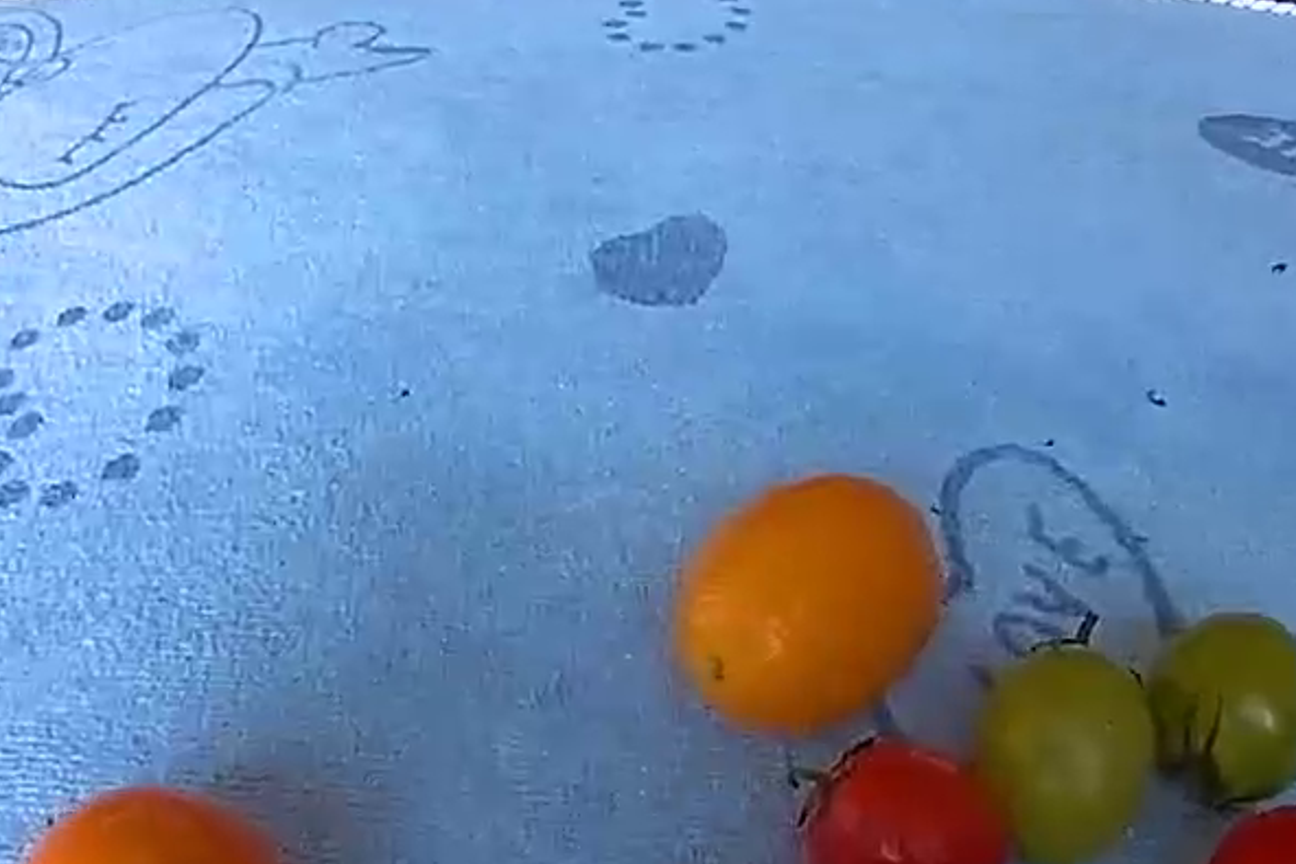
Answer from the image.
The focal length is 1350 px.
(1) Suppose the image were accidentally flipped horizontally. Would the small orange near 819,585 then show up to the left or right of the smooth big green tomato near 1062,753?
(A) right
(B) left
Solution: (A) right
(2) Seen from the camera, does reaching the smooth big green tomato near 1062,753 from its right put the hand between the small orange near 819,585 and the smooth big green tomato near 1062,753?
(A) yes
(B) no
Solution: (B) no
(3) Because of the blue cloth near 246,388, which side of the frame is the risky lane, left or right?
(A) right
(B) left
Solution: (B) left
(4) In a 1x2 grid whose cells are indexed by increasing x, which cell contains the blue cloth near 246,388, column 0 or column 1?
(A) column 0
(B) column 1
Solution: (A) column 0
